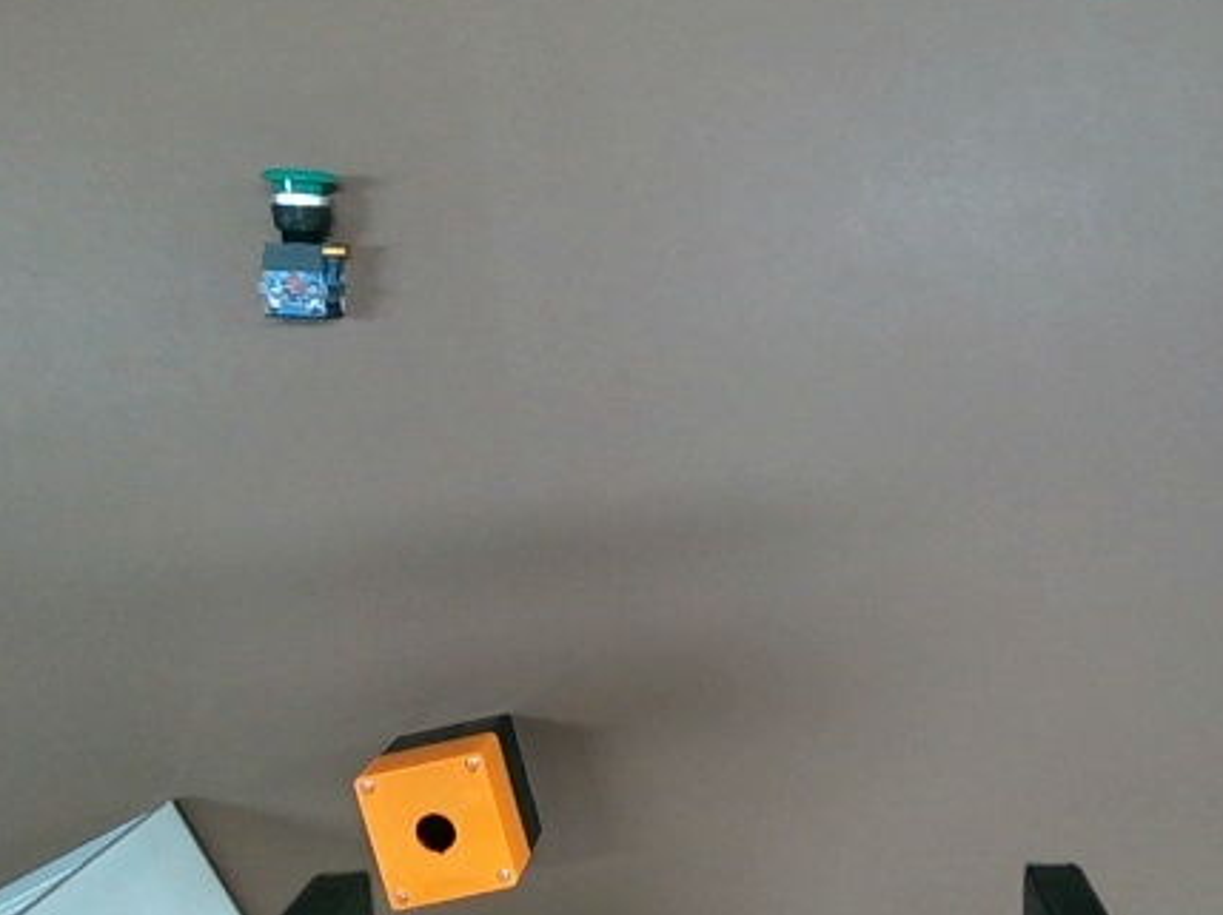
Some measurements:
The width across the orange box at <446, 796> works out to 0.087 metres.
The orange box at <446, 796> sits 0.586 metres from the camera.
